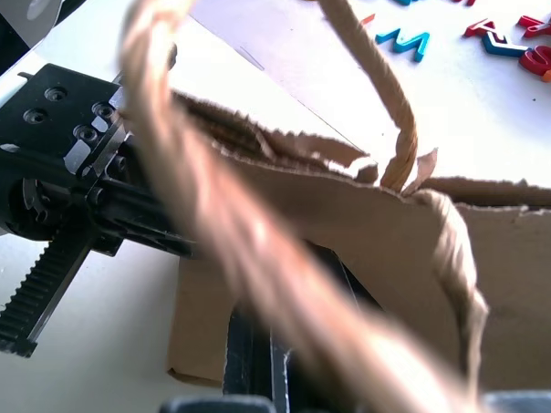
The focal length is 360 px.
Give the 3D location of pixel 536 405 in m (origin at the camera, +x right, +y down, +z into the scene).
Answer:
(0.037, 0.029, 0.052)

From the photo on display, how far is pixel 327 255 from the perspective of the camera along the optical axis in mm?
75

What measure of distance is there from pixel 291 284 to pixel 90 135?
73mm

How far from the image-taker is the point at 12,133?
0.09m

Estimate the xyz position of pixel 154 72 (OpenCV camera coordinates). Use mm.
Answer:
(-29, -33, 87)

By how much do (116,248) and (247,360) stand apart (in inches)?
3.07

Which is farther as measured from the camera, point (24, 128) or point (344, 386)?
point (24, 128)

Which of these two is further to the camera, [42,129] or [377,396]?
[42,129]

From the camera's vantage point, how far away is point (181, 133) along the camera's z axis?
2.86 inches

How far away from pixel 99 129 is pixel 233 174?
4.3 cm

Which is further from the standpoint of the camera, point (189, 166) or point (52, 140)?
point (52, 140)

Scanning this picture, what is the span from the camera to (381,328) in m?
0.06

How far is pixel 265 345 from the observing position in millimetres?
61

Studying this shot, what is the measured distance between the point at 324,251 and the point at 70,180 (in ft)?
0.23

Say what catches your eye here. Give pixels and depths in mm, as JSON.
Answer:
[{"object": "twine handle", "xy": [252, 236], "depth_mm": 62}]

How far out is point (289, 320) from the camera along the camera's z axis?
0.06 meters

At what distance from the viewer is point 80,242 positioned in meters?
0.10

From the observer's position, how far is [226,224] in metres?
0.06
